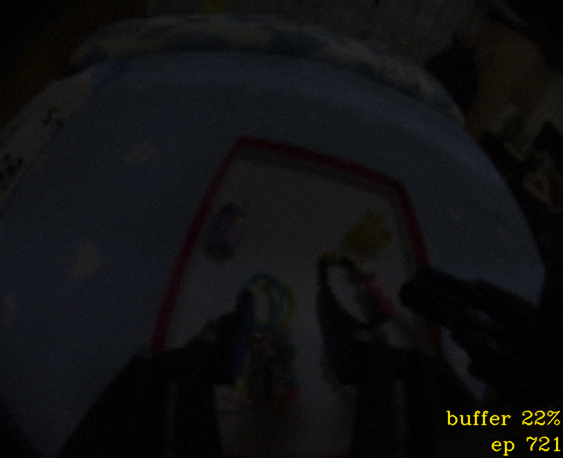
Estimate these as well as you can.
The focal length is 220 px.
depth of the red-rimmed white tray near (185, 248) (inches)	5.5
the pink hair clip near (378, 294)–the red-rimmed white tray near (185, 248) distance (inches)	5.9
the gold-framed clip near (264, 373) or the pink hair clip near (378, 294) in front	gold-framed clip
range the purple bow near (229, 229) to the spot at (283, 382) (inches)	4.6
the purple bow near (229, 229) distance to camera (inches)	6.2
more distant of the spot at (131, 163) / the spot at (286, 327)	spot at (131, 163)
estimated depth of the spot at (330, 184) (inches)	9.6
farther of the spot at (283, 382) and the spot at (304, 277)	spot at (304, 277)
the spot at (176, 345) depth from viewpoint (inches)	4.8
